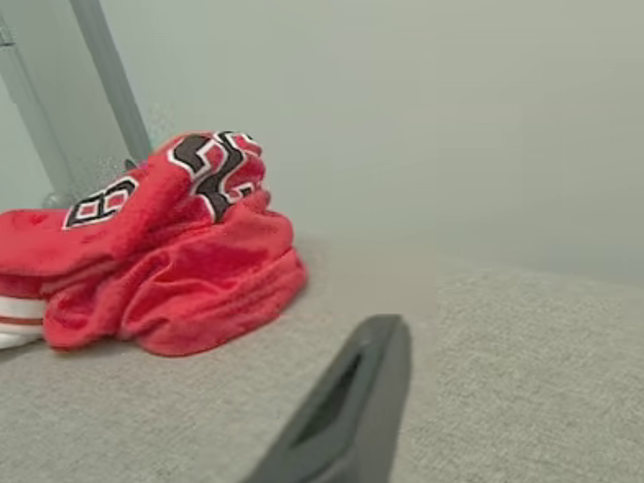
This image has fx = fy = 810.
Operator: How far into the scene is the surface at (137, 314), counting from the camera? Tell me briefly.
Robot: Depth: 403 mm.
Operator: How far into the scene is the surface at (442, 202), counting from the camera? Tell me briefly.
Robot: Depth: 821 mm.
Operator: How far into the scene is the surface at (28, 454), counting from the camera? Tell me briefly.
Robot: Depth: 350 mm.
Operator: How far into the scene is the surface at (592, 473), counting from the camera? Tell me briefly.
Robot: Depth: 242 mm.
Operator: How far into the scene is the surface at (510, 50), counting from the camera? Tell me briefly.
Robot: Depth: 682 mm.
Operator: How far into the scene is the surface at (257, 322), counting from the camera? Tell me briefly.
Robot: Depth: 398 mm.
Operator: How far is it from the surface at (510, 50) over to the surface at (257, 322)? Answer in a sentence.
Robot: My estimate is 395 mm.
